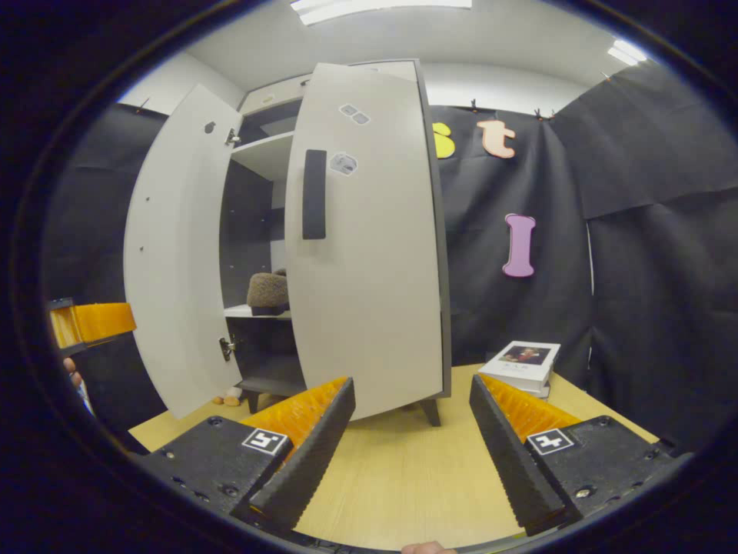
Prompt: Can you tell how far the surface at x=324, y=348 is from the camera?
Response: 34.4 cm

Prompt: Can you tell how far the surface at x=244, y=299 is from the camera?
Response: 60.9 cm

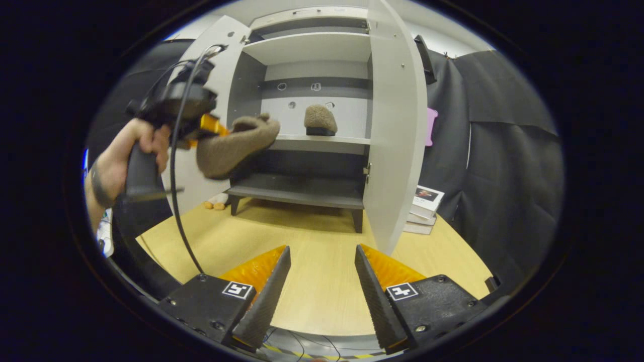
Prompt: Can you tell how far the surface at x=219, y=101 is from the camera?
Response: 36.6 cm

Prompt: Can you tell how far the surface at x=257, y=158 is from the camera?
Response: 73.6 cm

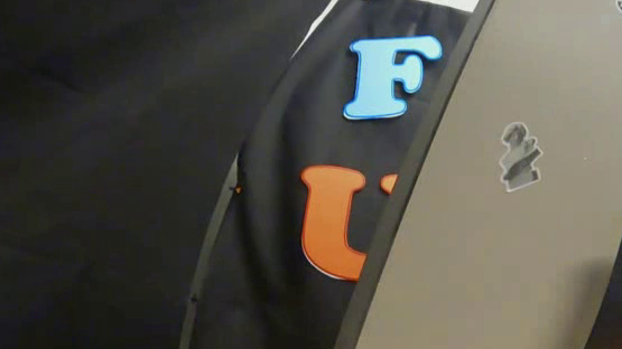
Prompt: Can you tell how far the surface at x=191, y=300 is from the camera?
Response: 101.6 cm

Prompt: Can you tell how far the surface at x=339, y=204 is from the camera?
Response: 98.4 cm

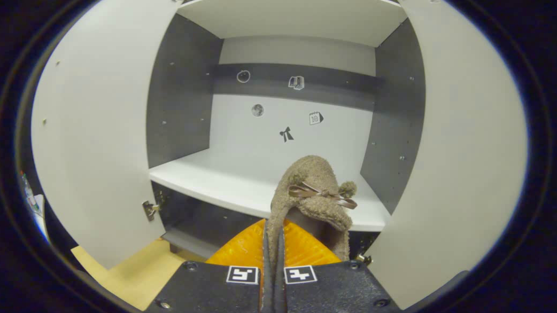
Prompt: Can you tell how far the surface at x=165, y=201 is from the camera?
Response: 35.4 cm

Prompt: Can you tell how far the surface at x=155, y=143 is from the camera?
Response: 31.0 cm

